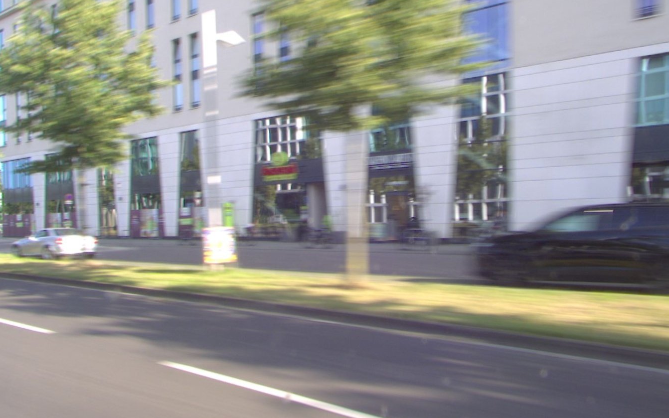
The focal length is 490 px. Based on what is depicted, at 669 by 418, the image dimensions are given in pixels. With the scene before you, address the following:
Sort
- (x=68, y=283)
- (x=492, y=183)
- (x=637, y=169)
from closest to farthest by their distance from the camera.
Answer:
1. (x=68, y=283)
2. (x=637, y=169)
3. (x=492, y=183)

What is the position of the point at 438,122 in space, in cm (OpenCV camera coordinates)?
(479, -382, 2260)

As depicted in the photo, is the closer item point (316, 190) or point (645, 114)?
point (645, 114)

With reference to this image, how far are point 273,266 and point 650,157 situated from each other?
47.0 ft

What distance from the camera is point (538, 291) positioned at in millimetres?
8777

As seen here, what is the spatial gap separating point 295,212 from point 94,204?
19.8m

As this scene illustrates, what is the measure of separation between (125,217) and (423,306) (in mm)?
33445

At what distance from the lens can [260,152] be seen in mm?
29224

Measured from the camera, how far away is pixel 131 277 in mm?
12423

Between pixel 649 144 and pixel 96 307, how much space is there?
61.4ft

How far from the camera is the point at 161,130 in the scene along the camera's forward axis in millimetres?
34330

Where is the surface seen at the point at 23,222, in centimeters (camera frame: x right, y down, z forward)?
(-2810, 115, 4617)

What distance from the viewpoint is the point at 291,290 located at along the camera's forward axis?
981cm

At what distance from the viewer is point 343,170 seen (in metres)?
25.6

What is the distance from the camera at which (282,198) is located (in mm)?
28416

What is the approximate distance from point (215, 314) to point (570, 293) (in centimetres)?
625

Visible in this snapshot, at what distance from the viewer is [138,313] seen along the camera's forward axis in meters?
8.59

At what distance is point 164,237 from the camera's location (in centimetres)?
3447

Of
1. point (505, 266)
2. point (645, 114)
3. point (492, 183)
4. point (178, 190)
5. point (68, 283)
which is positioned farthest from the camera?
point (178, 190)

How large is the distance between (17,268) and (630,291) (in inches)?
650

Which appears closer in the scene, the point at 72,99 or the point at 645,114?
the point at 72,99

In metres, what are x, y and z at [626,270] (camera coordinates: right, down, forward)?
(5.19, 1.04, 8.46)
